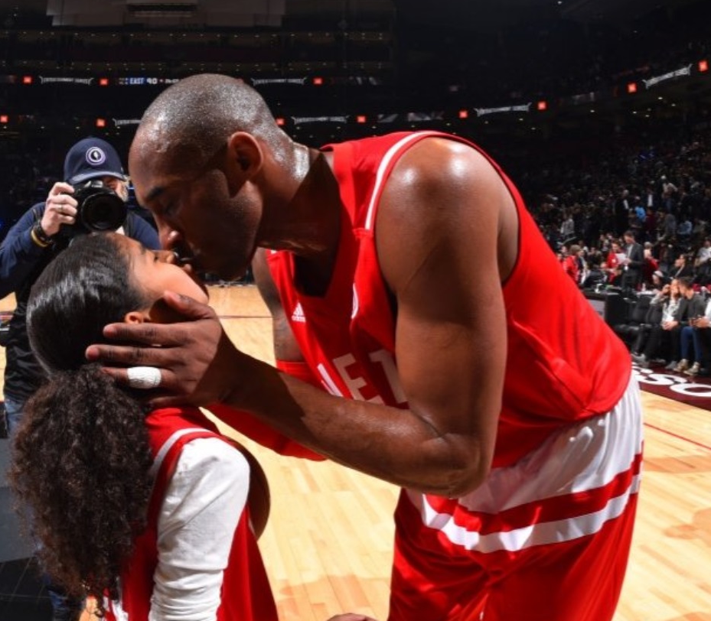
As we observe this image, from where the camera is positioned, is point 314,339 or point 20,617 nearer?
point 314,339

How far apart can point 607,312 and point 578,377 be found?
8.26 meters

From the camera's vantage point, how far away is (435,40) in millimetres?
27741

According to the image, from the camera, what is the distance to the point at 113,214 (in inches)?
85.5

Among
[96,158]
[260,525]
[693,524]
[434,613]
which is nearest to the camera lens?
[260,525]

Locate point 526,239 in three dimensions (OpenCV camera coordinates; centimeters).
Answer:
(26, -11, 110)

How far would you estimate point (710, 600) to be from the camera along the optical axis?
2.78m

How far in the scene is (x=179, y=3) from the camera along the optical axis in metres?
22.3

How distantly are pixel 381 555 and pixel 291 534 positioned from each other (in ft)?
1.61

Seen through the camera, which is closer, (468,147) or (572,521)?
(468,147)

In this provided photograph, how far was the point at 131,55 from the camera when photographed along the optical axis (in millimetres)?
26205

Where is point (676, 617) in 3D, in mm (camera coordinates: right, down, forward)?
(1171, 1122, 2617)

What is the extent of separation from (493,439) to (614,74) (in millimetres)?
24253

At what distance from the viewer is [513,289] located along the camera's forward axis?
43.5 inches

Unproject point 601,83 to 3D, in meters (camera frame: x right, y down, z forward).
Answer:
(7.64, -7.03, 22.30)

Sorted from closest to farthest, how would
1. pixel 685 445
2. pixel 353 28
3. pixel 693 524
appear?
pixel 693 524
pixel 685 445
pixel 353 28

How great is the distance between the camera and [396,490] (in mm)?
4178

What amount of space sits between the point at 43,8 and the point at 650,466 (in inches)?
1114

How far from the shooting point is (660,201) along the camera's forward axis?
16514mm

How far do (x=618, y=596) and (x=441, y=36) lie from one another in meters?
28.7

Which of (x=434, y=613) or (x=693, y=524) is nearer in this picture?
(x=434, y=613)

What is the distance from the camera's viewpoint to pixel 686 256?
10398mm

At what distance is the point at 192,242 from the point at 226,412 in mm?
346
